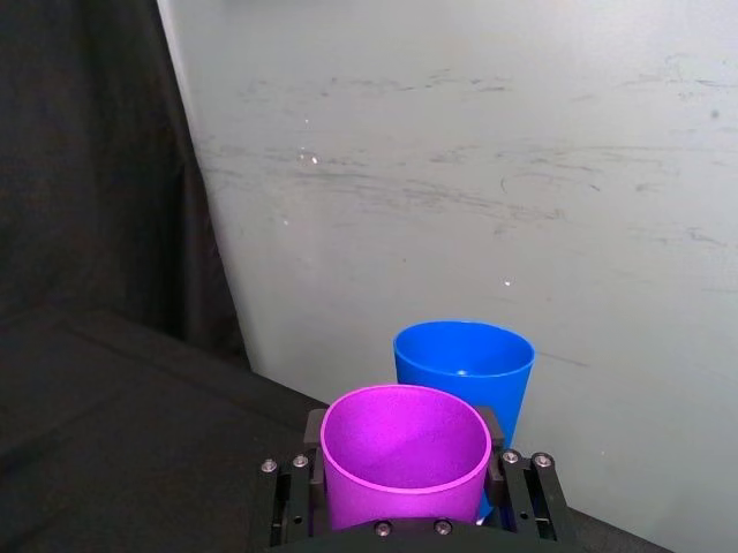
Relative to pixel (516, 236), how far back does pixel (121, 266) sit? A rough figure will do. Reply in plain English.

Something like 21cm.

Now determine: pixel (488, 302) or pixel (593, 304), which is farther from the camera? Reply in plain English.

Pixel (488, 302) is more distant.

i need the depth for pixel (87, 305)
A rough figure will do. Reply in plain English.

Approximately 69cm.

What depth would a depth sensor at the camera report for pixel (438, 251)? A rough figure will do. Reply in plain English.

Estimated at 63cm.

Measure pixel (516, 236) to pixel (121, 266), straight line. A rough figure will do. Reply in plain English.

Just about 64cm.

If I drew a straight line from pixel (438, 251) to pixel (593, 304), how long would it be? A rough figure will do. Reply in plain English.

It's about 21cm.

